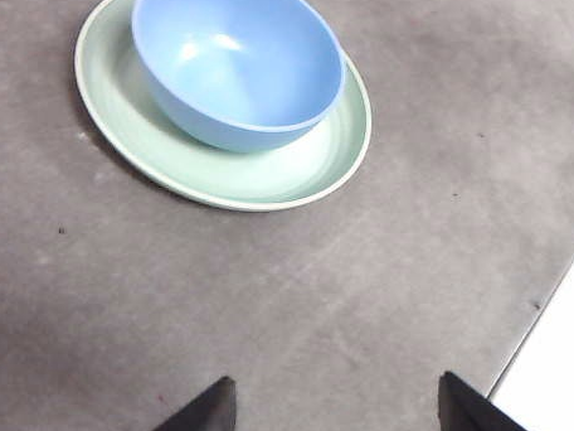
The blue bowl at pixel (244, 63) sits 359 mm from the gripper's fingertips.
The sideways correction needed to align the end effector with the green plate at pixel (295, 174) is 32 mm left.
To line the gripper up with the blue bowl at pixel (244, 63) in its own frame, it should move 72 mm left and 54 mm up.
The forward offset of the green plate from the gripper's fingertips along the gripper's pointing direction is 293 mm.
